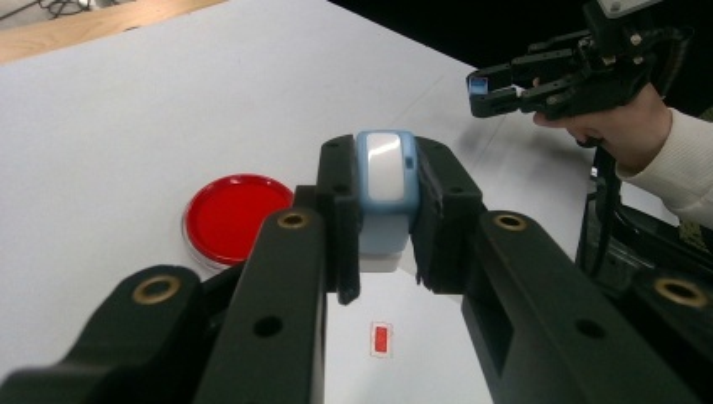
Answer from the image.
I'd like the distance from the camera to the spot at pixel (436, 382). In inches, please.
Estimated at 8.3 inches.
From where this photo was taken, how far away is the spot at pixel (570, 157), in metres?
I'd say 0.396 metres.
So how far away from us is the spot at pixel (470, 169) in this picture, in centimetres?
Approximately 34.7 centimetres.
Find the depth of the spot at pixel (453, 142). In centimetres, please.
37.1 centimetres, roughly.
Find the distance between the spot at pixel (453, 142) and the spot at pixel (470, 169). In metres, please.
About 0.039 metres, straight-line.
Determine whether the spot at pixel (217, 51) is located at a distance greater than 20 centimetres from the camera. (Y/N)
Y
